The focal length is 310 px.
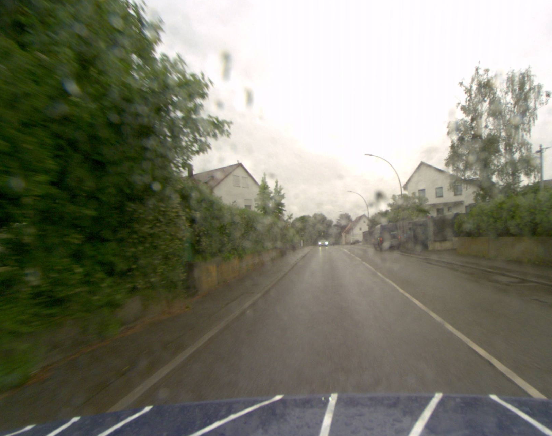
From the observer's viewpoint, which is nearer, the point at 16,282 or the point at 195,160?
the point at 16,282

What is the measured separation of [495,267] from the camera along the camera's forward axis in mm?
10900

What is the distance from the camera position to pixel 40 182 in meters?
3.91

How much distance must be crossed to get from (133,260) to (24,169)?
2451mm

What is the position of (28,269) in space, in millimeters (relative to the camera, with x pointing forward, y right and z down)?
(4285, -2841, 631)

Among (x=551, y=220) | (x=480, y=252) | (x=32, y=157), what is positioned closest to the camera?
(x=32, y=157)

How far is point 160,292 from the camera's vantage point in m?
6.51

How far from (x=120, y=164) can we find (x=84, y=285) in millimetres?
1907

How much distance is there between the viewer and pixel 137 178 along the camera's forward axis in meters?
5.49

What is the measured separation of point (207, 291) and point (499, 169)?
22619 millimetres

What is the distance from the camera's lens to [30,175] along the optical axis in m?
4.10

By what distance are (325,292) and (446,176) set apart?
35.3 metres

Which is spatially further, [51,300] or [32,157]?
[51,300]

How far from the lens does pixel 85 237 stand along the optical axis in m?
5.27

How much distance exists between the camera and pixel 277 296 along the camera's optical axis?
8.95 meters

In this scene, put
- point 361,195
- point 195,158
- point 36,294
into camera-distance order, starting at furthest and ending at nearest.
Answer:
point 361,195 > point 195,158 > point 36,294

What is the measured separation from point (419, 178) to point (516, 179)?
18.5 m

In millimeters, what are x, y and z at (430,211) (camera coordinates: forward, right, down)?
(31933, 17303, -775)

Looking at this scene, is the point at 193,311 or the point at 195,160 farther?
the point at 193,311

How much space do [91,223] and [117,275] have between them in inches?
37.8

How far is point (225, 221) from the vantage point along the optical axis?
10159 mm

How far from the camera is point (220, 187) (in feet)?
117

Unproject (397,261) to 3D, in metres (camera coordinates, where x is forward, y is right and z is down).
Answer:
(17.47, 7.40, 2.63)
